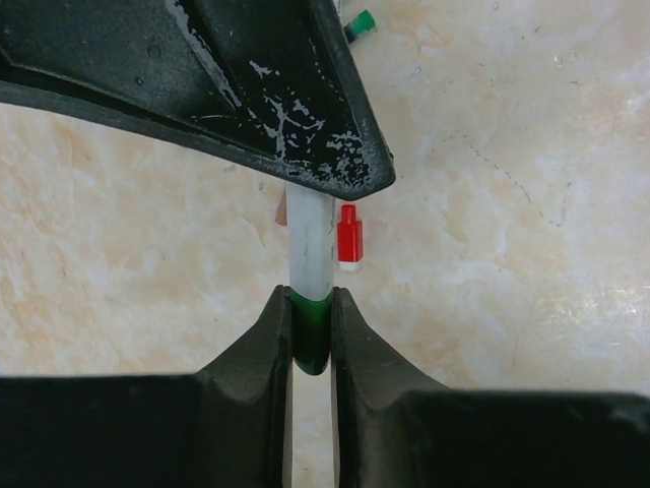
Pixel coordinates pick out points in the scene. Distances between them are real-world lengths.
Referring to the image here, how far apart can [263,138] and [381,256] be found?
19.0 centimetres

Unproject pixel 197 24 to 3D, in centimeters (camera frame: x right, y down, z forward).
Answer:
(-2.2, -3.8, 7.6)

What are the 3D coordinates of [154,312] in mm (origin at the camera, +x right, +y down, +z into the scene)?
(-142, 57, 361)

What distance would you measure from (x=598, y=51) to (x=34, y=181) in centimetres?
41.9

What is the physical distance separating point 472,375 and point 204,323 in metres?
0.199

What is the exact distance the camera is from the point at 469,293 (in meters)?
0.256

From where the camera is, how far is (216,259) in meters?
0.320

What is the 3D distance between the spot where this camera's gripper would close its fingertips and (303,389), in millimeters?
196

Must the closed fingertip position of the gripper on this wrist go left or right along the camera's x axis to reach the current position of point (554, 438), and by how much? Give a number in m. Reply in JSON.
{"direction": "right", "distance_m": 0.020}

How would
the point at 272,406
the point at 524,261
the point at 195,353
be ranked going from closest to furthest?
the point at 272,406 < the point at 524,261 < the point at 195,353

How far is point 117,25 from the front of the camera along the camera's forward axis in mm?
74

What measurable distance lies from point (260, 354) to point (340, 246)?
181 millimetres

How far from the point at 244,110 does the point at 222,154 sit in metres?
0.010

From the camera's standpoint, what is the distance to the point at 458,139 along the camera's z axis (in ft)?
0.772

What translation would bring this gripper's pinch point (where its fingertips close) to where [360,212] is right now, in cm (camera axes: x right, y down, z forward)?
(2.5, -3.8, 11.9)

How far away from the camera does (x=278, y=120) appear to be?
8.7 centimetres

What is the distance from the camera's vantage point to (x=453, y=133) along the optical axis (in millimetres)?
235

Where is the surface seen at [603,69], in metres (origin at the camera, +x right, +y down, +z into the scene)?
(0.128, -0.080, 0.203)

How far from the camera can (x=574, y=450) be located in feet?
0.103

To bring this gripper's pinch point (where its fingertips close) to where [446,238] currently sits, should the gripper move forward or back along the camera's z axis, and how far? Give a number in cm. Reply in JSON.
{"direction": "forward", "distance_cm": 10.3}

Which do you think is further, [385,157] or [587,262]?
[587,262]

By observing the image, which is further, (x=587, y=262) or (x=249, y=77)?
(x=587, y=262)

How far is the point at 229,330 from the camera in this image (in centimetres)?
33.5

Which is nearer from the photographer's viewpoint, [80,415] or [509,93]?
[80,415]

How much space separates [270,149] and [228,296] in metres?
0.250

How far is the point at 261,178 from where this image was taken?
0.287 meters

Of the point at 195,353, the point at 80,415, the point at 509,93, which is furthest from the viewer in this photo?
the point at 195,353
